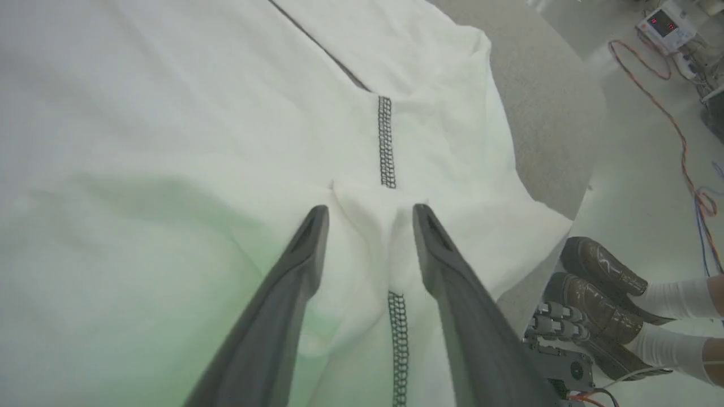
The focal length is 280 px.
(1) How far from the camera would you say the spot at (x=232, y=230) is?
Solution: Roughly 120 mm.
(2) please estimate depth for the spot at (x=580, y=168)
Solution: I'd estimate 231 mm.
(3) Seen from the camera, which is farther off, the spot at (x=285, y=149) or the spot at (x=417, y=385)?
Solution: Farther: the spot at (x=285, y=149)
(4) How far away does the spot at (x=374, y=234) sit from the point where this was shot?
Solution: The camera is 126 mm from the spot at (x=374, y=234).
(5) the spot at (x=404, y=301) further than 65 mm from cam
Solution: yes
(6) In this picture, how far from the camera is the spot at (x=418, y=364)?
Solution: Maybe 123 mm.
